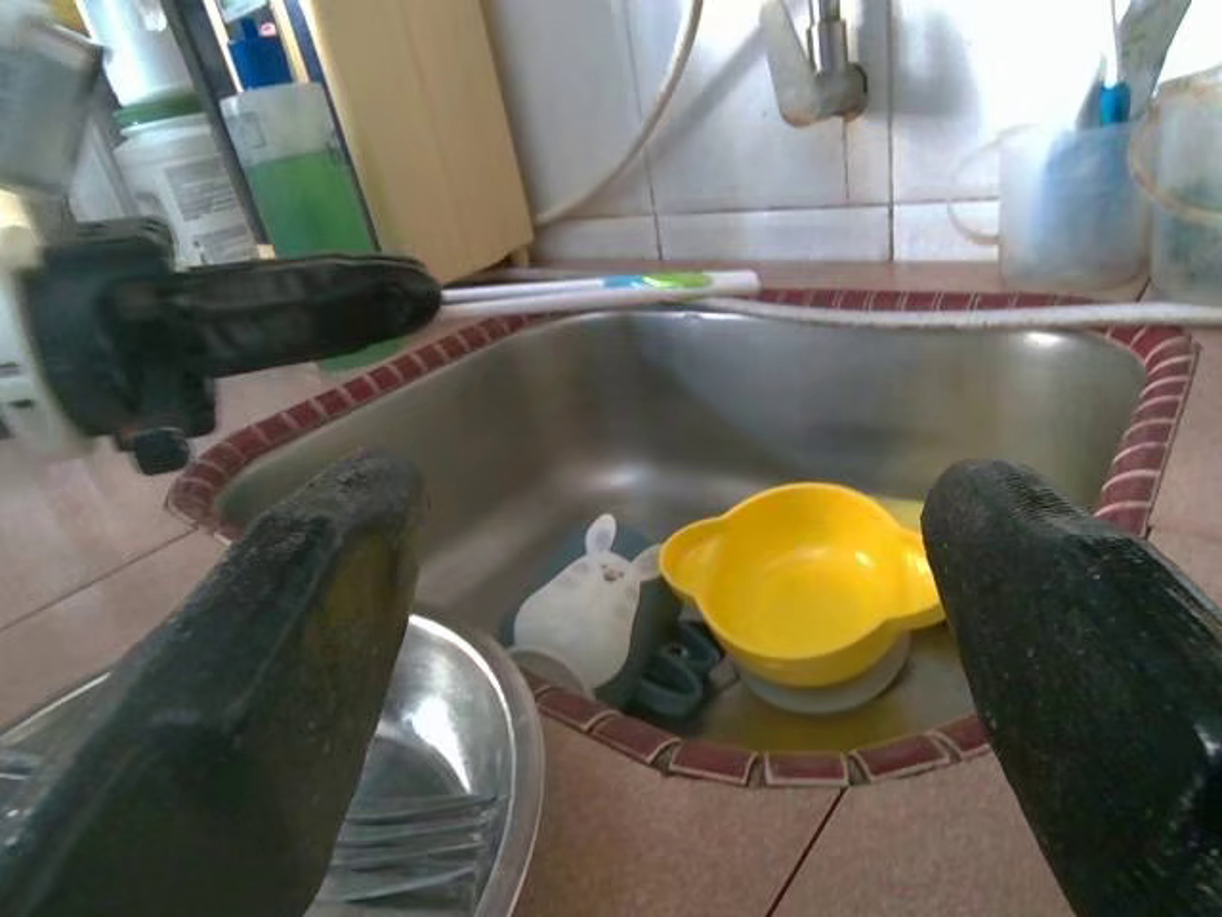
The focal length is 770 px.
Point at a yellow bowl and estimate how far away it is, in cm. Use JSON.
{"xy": [808, 581], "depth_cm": 40.5}
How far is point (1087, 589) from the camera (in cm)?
6.8
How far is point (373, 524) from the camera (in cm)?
7.9
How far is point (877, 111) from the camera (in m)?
0.479
